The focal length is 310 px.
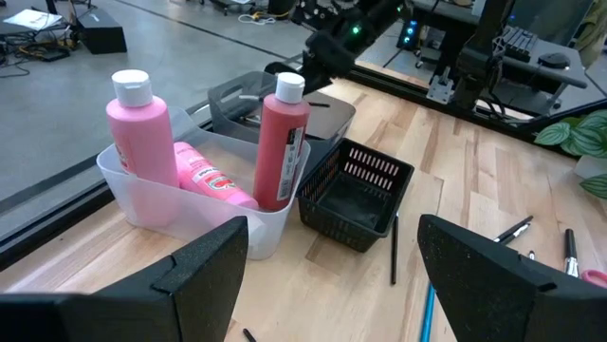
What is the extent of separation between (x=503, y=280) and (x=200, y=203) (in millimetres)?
267

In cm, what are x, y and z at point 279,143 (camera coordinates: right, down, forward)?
(-2.8, -3.1, 32.5)

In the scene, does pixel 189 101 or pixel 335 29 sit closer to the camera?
pixel 335 29

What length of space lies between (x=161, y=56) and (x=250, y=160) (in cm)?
296.9

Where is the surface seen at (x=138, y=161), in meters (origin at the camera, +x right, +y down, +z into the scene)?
(-0.153, -0.011, 0.280)

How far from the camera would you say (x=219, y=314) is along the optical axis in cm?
8.2

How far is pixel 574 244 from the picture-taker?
430 mm

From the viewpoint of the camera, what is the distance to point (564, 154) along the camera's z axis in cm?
65.3

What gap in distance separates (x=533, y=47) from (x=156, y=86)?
2.449 m

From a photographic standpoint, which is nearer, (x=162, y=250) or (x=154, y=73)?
(x=162, y=250)

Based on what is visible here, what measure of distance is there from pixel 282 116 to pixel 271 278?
16.6 cm

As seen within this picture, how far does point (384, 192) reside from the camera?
0.451 m

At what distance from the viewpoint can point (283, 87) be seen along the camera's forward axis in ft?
0.991

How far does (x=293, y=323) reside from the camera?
0.283m

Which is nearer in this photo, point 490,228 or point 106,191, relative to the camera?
point 106,191

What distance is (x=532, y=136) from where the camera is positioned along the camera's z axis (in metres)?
0.669

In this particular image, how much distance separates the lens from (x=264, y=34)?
3791 millimetres
